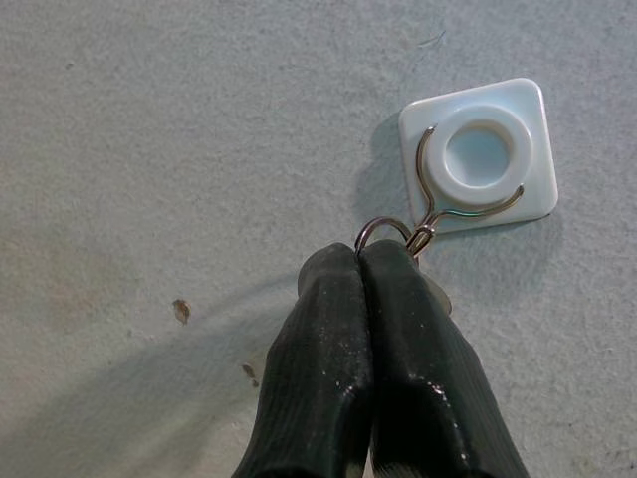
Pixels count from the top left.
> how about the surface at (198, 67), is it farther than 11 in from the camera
Nope
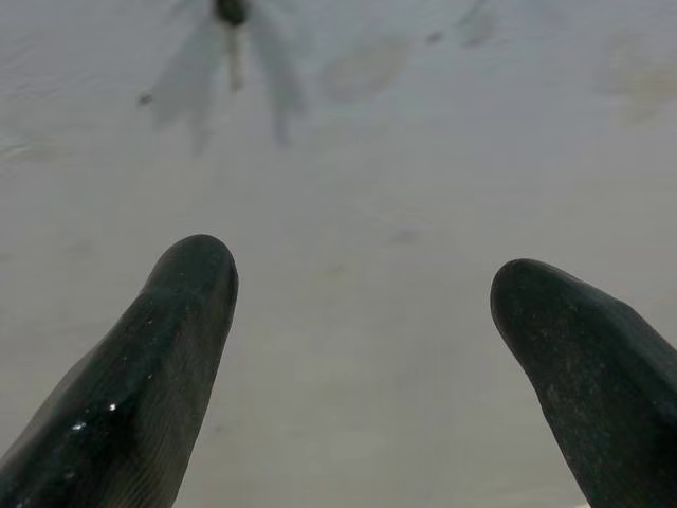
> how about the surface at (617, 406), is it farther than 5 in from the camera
Nope
